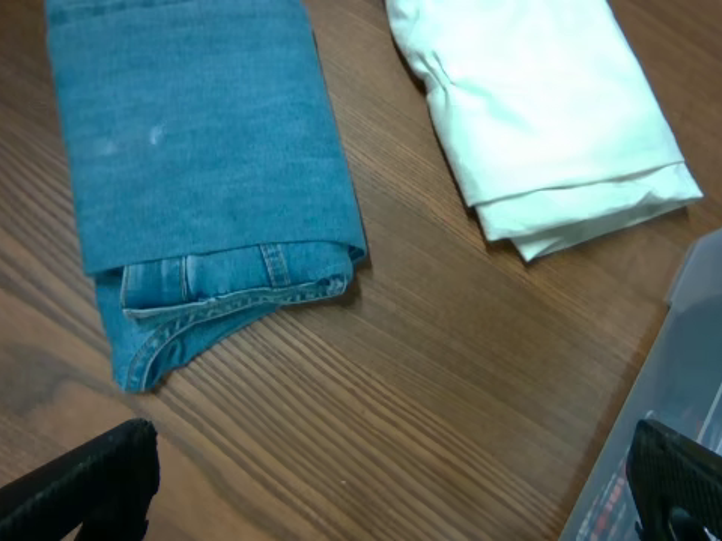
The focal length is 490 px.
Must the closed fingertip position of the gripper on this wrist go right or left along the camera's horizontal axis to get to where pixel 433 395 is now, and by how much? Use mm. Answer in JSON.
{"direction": "right", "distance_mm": 47}

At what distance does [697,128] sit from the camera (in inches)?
15.99

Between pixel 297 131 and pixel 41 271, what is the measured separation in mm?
198

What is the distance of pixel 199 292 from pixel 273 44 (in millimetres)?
179

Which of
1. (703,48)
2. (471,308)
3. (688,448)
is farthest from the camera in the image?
(703,48)

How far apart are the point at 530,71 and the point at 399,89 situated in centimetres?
10.1

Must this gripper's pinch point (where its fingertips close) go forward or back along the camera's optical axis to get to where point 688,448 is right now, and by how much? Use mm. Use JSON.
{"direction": "back", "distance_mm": 20}

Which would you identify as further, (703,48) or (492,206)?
(703,48)

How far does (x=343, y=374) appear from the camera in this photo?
1.139 ft

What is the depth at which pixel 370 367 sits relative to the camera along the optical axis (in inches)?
13.77

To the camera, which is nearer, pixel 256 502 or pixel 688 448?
pixel 688 448

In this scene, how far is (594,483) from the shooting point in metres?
0.34

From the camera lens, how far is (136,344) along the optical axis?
1.048 feet

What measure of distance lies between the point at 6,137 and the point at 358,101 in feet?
0.82

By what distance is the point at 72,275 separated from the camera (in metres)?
0.35

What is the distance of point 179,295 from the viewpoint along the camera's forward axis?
30.2 centimetres

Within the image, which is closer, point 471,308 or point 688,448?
point 688,448

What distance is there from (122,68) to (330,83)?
0.14 m

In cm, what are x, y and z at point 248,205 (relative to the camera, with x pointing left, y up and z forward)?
(7.0, 4.1, 31.4)

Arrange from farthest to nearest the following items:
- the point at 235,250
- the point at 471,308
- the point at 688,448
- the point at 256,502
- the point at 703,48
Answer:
the point at 703,48 → the point at 471,308 → the point at 256,502 → the point at 235,250 → the point at 688,448

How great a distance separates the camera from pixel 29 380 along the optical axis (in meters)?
0.33

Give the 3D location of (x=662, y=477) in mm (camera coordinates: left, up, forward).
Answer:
(-52, -36, 80)

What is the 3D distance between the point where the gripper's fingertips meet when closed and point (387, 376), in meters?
0.26

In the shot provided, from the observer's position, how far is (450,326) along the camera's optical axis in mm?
358

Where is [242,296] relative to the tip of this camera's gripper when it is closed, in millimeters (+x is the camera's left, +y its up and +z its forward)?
(80, 17, 219)

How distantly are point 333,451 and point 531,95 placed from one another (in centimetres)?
29.1

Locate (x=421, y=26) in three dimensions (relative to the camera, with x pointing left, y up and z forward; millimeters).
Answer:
(-46, 183, 362)
